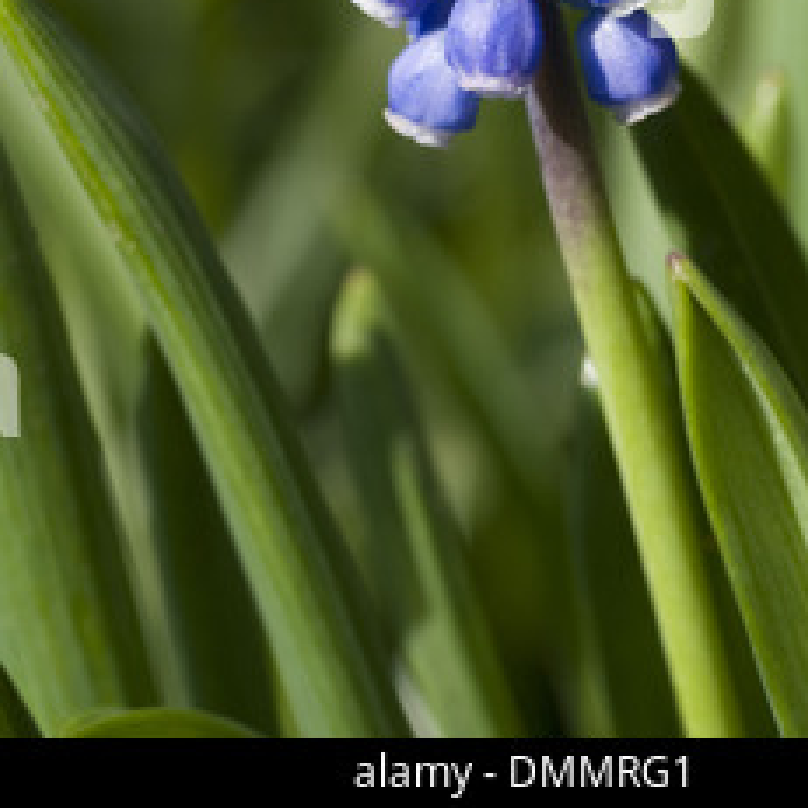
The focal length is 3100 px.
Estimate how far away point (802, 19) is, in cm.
17.4
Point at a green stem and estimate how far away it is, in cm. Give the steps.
Pixel: (634, 397)
Edge pixels: (550, 5), (718, 732)
Size in pixels = sqrt((718 - 550)**2 + (732 - 5)**2) = 746 px
Real size ~ 3.2 cm
Depth = focal length * real size / size in pixels = 3100 * 3.2 / 746 = 13.3 cm
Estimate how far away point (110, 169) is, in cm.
13.0
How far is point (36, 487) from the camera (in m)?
0.14
